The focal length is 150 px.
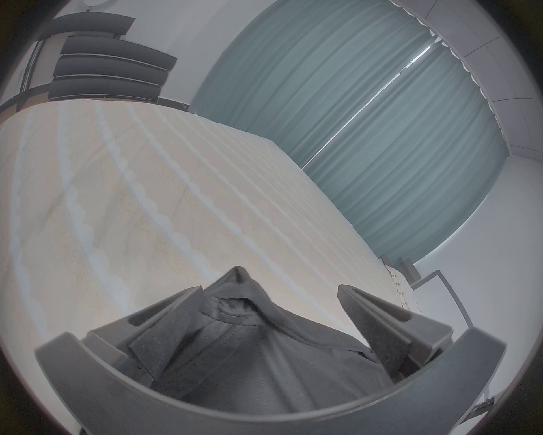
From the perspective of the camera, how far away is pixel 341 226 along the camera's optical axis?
716mm

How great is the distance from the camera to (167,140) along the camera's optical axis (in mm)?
227

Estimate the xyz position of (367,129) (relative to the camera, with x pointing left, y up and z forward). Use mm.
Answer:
(-844, 770, 1018)

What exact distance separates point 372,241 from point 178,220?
1706 millimetres

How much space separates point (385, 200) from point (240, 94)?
184.9 cm

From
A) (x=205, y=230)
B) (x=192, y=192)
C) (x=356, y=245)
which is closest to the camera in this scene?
(x=205, y=230)

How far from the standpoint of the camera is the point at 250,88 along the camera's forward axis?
1234mm

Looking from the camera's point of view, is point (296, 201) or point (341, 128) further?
point (341, 128)

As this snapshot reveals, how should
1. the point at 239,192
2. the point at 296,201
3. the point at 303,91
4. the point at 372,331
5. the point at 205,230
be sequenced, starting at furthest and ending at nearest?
the point at 303,91
the point at 296,201
the point at 239,192
the point at 205,230
the point at 372,331

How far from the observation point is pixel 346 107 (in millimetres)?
1012

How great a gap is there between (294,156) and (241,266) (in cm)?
134.4

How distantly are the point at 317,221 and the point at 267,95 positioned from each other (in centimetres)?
144.8

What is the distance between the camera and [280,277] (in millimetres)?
206

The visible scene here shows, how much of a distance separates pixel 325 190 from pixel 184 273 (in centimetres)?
138.9

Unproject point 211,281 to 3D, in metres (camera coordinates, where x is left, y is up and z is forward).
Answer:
(0.060, -0.065, 0.135)

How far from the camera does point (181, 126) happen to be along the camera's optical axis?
0.969ft

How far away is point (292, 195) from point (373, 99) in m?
1.32

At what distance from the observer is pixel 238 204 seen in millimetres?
253

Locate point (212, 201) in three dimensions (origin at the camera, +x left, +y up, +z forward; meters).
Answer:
(0.089, 0.025, 0.214)

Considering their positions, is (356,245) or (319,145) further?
(319,145)

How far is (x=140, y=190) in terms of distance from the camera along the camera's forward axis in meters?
0.14

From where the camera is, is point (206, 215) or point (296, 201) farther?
point (296, 201)

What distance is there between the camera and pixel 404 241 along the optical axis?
49.17 inches
